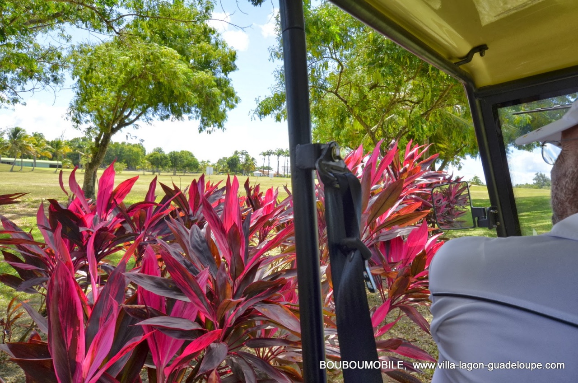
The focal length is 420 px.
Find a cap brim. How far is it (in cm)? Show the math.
Position in the image: (545, 132)
Edge pixels: (515, 143), (575, 123)
Span in pixels = √((575 − 515)² + (143 − 123)²) = 63 px
Physical span ≈ 11.4 cm
Depth = focal length × physical span ÷ span in pixels = 420 × 11.4 ÷ 63 = 76.0 cm
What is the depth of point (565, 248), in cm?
62.9
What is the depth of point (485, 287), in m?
0.634
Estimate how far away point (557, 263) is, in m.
0.620
